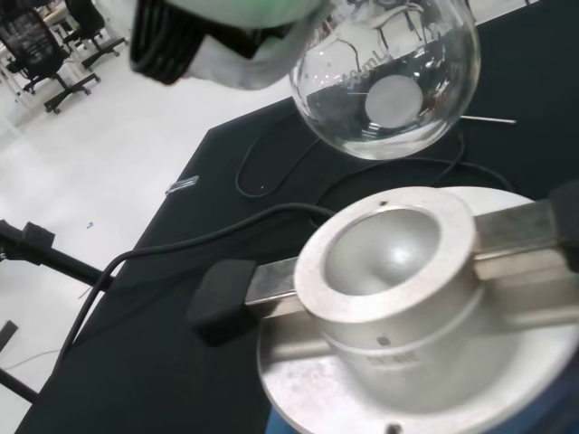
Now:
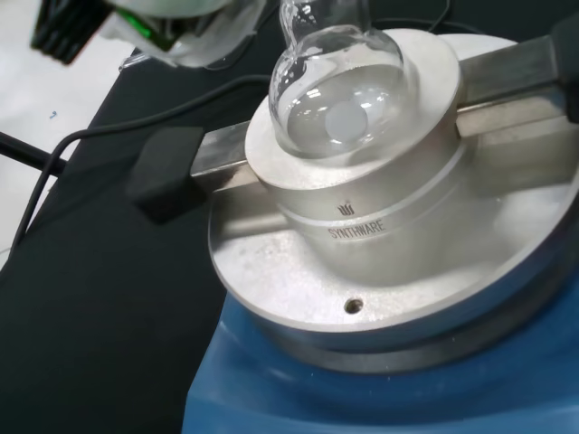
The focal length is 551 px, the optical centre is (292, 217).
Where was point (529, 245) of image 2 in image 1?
[544, 378]
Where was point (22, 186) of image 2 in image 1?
[53, 295]
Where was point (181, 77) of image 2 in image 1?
[222, 202]
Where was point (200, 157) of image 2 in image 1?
[253, 288]
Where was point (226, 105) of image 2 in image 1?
[264, 229]
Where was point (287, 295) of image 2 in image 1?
[331, 417]
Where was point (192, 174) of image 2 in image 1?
[246, 302]
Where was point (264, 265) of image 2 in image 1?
[309, 388]
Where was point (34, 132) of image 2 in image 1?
[70, 242]
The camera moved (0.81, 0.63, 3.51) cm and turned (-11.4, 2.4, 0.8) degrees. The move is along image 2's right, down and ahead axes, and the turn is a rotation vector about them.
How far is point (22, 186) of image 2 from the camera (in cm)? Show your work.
Match in image 1: (53, 295)
Lens distortion: small
With the camera's turn undone = (53, 295) rotated by (11.4, -2.4, -0.8) degrees = (28, 189)
Parallax in x = 28 − 22 = 6 px, too small to triangulate
Depth ≈ 257.0 cm
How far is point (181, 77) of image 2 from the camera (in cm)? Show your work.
Match in image 1: (222, 202)
Lens distortion: small
With the camera's turn undone = (222, 202) rotated by (11.4, -2.4, -0.8) degrees = (195, 91)
Parallax in x = 195 − 181 = 14 px
Pixels from centre = 195 − 292 = -97 px
Depth = (focal length × move right − pixels from centre × move ahead) ÷ parallax = (551 × 0.81 − (-97) × 3.51) ÷ 14 = (446.31 − (-340.47)) ÷ 14 = 786.78 ÷ 14 = 56.2 cm
